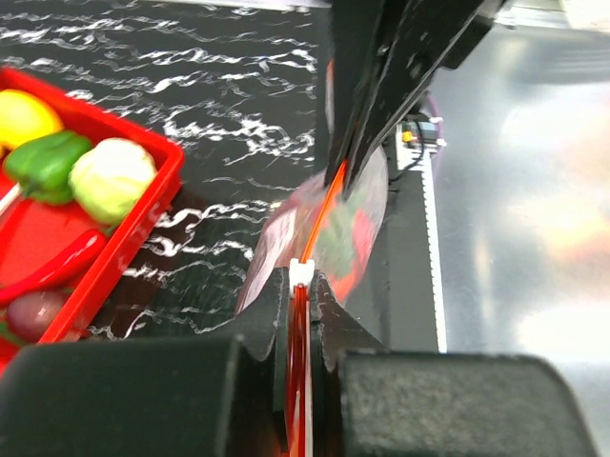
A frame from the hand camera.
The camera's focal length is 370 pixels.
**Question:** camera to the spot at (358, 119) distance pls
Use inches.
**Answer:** 6.1 inches.

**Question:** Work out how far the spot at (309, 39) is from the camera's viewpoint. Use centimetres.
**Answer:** 61.6 centimetres.

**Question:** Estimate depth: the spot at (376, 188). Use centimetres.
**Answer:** 21.3 centimetres.

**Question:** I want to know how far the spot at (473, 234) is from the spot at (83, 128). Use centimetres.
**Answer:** 53.3 centimetres.

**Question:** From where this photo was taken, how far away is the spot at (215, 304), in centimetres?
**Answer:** 45.4 centimetres.

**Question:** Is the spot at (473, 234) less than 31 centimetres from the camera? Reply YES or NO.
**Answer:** NO.

